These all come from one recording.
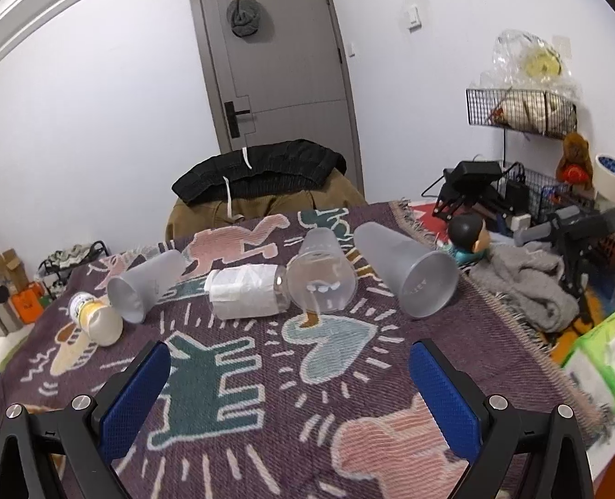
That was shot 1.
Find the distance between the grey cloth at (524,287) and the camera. 286 millimetres from the camera.
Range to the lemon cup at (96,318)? Around 318 millimetres.
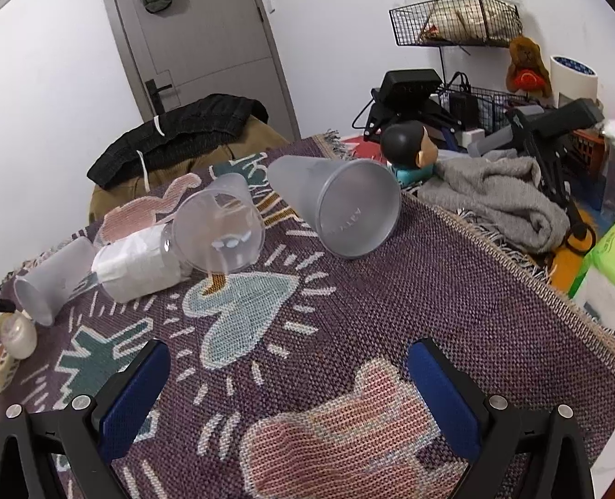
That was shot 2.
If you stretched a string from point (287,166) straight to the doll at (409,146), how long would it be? Just about 142 millimetres.
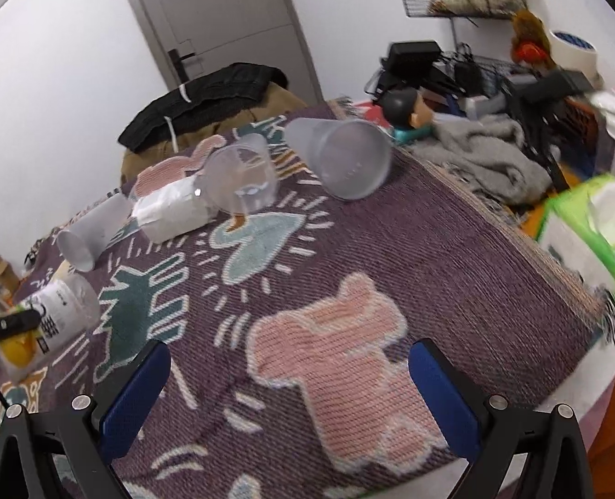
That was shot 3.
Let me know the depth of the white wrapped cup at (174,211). 309 millimetres or so.
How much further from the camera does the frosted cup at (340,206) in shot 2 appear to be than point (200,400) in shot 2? 60 millimetres farther.
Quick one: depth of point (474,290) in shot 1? Its depth is about 317 millimetres.
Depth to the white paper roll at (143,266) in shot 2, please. Estimated at 241 millimetres.
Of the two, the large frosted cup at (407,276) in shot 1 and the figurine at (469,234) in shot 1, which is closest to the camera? The large frosted cup, by the look of it.
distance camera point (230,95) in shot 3 About 628 millimetres.
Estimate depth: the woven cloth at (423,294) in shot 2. Approximately 197 millimetres.
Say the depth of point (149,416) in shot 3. Looks like 170 millimetres.
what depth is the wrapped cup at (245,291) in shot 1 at Its depth is about 337 millimetres.
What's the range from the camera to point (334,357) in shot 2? It's about 173 millimetres away.
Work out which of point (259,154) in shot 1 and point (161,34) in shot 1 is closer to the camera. Going with point (259,154) in shot 1.
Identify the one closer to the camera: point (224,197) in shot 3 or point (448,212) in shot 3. Should be point (448,212) in shot 3.
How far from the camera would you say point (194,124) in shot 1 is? 1531 millimetres from the camera.
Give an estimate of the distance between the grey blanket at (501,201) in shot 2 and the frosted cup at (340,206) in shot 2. Estimated: 161 millimetres.
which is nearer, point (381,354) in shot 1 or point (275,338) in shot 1 Point (381,354) in shot 1 is closer.
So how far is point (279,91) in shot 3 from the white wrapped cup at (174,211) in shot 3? I get 479 millimetres.
